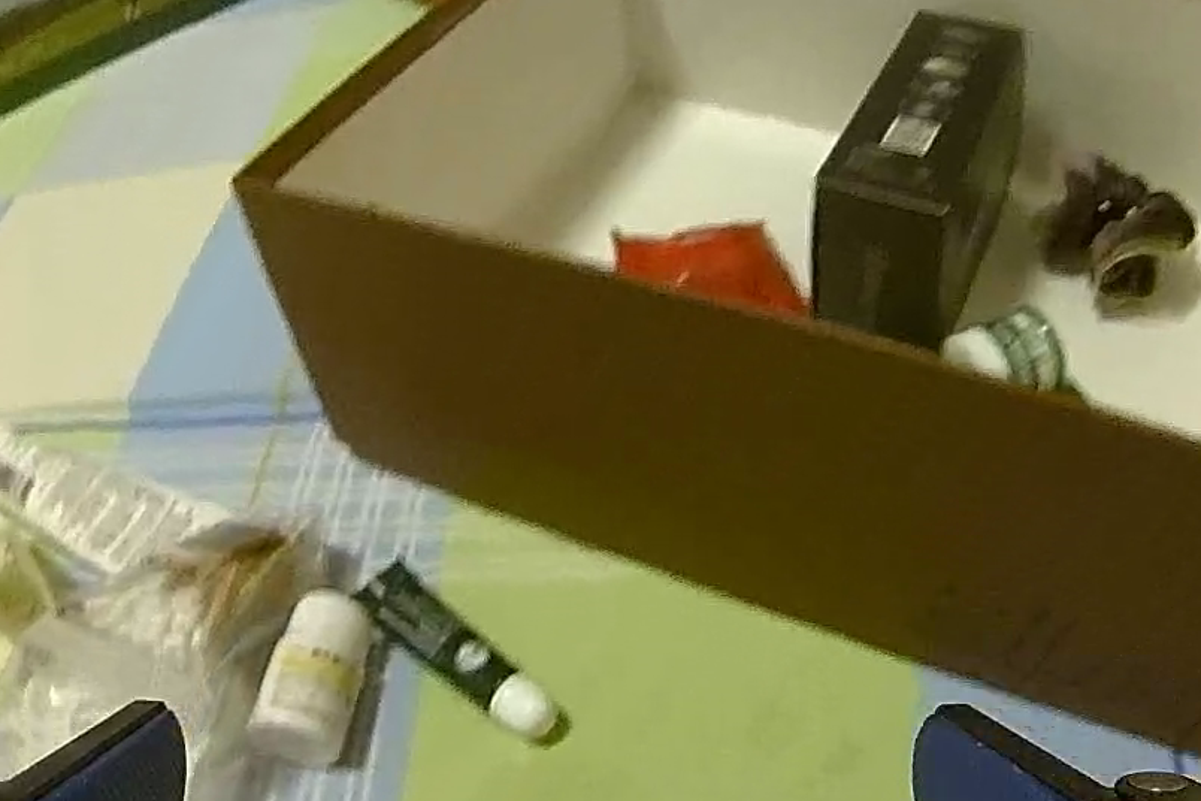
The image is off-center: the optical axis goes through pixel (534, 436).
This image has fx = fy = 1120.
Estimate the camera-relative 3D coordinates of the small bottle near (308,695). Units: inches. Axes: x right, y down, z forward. (-2.6, 2.7, 11.8)
